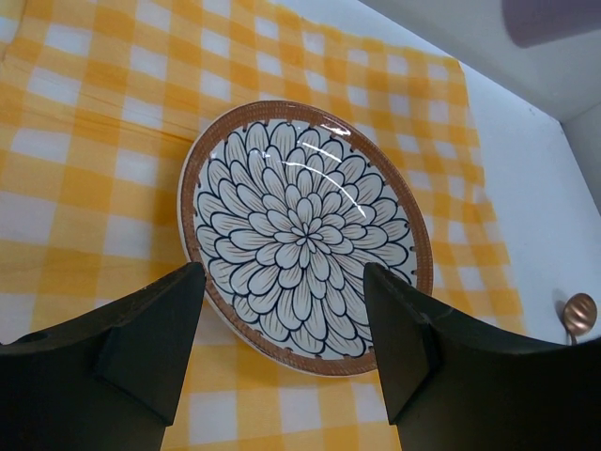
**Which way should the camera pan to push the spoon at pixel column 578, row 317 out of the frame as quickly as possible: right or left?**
Left

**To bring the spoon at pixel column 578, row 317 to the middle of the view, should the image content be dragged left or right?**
Left

